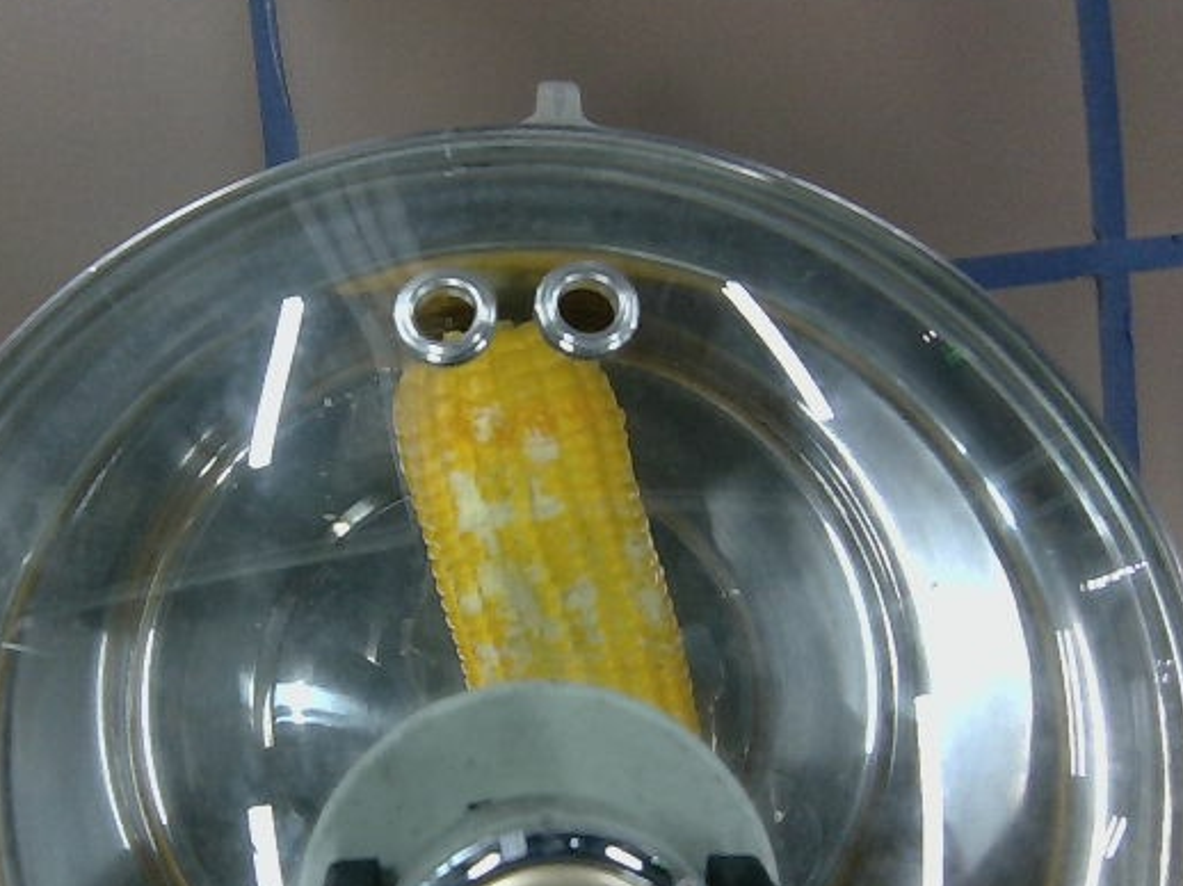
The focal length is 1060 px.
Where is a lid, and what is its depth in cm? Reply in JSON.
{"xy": [857, 613], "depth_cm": 22.5}
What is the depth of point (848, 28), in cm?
30.7
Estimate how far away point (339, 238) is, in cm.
19.1
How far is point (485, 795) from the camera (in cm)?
14.1
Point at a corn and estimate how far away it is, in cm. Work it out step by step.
Location: (512, 439)
Endpoints: (432, 572), (644, 516)
Apparent size = √((644 − 432)² + (572 − 516)²) = 219 px
True size ≈ 4.7 cm
Distance = focal length × true size / apparent size = 1060 × 4.7 / 219 = 22.7 cm
